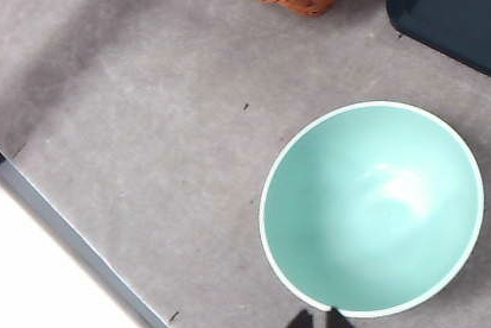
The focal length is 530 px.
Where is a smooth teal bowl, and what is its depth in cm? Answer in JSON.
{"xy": [371, 205], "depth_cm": 33.7}
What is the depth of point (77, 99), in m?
0.459
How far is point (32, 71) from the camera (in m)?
0.490
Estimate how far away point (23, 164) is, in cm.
45.3
